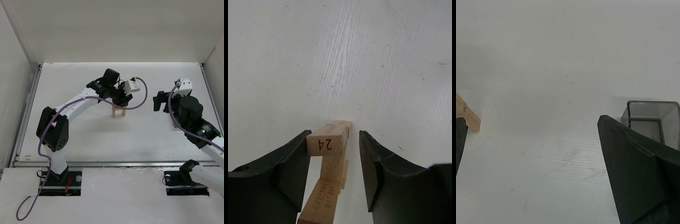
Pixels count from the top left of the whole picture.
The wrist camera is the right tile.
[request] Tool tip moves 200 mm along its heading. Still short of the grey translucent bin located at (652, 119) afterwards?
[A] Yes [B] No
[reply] [B]
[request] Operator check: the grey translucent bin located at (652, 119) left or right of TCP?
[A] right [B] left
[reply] [A]
